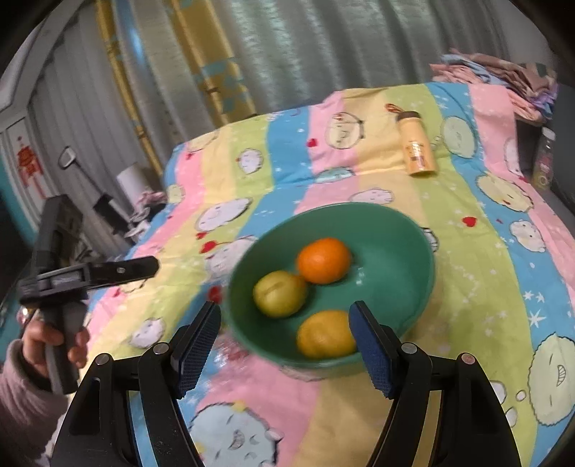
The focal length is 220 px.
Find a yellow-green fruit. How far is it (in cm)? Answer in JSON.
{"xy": [279, 294], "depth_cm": 23.3}
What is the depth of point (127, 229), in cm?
128.4
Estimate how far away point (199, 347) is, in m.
0.082
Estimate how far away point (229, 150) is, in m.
0.615
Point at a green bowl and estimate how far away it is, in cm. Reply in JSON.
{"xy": [402, 230], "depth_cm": 21.1}
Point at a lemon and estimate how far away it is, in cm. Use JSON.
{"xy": [325, 335], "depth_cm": 17.4}
